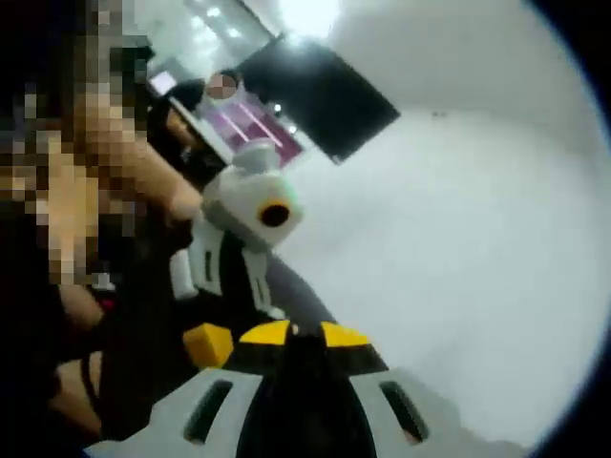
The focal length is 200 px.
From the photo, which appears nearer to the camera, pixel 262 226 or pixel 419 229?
pixel 262 226

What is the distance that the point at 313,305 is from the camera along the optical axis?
579 mm

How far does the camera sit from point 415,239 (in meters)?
0.732

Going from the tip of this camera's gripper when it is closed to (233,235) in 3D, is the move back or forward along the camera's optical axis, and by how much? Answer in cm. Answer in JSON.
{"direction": "forward", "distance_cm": 2.9}

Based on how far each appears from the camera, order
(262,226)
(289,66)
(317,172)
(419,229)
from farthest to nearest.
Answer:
(317,172), (419,229), (289,66), (262,226)

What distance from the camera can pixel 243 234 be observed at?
156 millimetres

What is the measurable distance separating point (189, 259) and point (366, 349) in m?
0.110

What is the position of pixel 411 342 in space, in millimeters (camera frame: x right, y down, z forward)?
(346, 361, 520)

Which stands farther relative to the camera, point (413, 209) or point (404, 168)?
point (404, 168)

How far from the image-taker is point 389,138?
4.002 feet

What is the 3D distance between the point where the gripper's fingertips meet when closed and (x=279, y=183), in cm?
9.6

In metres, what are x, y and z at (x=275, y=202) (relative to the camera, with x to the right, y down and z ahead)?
(-0.022, -0.021, 0.147)

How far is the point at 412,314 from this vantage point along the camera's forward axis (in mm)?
575

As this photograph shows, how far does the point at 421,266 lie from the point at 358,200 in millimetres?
488

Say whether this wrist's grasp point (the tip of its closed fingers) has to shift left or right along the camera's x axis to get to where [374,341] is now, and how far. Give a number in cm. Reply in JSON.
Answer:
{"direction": "right", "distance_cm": 22.5}

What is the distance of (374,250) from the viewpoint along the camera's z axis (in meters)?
0.804

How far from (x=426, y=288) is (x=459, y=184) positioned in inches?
21.62

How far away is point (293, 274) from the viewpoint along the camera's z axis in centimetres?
75.8

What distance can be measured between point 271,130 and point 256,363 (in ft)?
2.413

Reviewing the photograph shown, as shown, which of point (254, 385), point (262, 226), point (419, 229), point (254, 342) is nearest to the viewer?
point (254, 385)

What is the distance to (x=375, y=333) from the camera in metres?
0.605

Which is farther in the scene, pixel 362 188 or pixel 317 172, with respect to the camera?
pixel 317 172

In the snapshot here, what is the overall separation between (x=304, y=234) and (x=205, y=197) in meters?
0.918

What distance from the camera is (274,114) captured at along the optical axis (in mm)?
669

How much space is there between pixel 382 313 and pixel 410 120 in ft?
4.575

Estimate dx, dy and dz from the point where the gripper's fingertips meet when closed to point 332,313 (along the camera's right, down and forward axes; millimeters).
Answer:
(94, 263, 607)

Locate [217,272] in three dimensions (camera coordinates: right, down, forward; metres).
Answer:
(-0.058, 0.027, 0.123)
